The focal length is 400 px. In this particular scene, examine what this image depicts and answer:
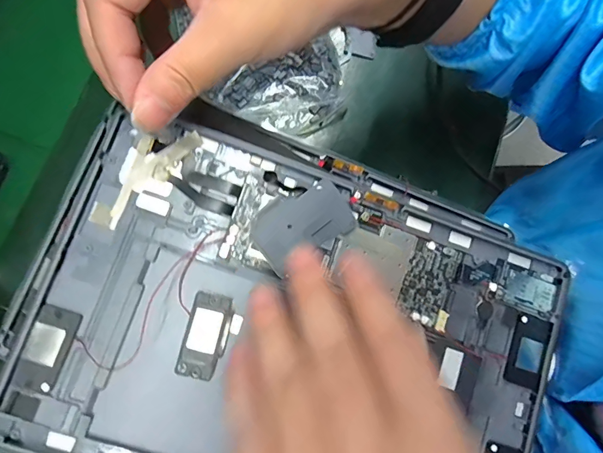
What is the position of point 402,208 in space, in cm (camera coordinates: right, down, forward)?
(5.3, -1.0, 21.2)

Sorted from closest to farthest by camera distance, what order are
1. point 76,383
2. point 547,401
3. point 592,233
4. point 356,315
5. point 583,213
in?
point 356,315 < point 76,383 < point 547,401 < point 592,233 < point 583,213

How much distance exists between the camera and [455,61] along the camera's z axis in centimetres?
26.1

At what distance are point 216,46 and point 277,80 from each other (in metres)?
0.235

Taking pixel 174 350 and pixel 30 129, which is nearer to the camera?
pixel 174 350

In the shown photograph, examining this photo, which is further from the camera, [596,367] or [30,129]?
[30,129]

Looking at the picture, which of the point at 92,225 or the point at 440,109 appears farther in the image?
the point at 440,109

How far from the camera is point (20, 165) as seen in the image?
13.96 inches

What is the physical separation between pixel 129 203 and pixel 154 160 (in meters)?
0.025

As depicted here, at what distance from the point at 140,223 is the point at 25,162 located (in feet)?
0.784

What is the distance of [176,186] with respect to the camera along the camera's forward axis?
0.199 m

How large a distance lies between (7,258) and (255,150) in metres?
0.267

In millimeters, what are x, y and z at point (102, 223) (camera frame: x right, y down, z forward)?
(-97, -1, 193)

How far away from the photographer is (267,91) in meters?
0.380

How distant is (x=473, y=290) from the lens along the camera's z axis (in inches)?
8.53

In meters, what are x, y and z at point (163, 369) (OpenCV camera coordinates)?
(-0.066, 0.068, 0.190)

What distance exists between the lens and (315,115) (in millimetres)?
384

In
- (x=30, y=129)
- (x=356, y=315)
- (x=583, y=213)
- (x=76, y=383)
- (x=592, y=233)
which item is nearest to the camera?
(x=356, y=315)

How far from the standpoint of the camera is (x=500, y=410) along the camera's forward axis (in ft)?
0.698

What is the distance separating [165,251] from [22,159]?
253mm

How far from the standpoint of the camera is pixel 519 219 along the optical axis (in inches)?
12.86

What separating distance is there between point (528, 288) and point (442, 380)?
7.0 cm

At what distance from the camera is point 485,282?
21.6 centimetres
